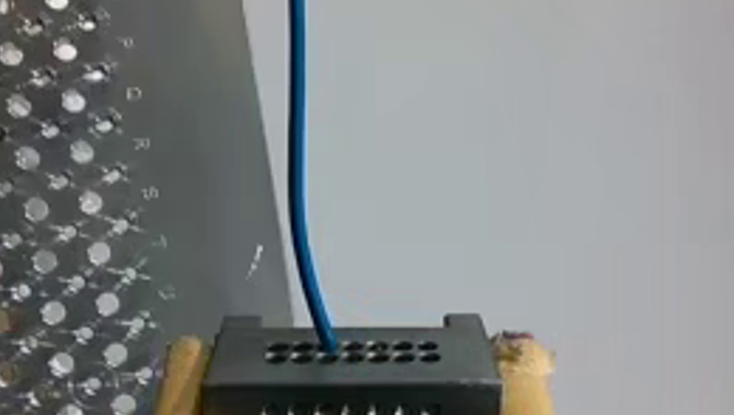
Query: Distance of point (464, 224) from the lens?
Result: That's 42.7 inches.
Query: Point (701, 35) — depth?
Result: 48.1 inches.
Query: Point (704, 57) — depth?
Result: I'd say 48.0 inches.
